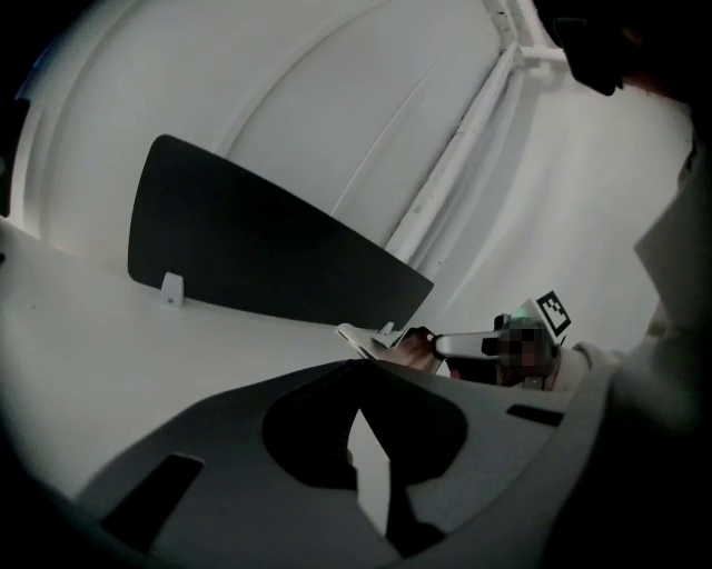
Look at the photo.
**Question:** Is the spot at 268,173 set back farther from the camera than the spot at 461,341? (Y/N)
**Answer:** Y

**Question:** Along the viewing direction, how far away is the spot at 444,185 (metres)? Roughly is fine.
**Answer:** 0.46 m

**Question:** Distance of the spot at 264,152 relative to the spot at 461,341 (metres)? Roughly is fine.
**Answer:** 0.48 m

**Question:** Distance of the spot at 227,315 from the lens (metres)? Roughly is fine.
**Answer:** 0.29 m

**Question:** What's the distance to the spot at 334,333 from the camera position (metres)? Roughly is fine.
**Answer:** 0.45 m

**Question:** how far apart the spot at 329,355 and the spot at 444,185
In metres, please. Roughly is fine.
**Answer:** 0.60 m

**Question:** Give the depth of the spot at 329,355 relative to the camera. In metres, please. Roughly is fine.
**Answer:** 0.37 m

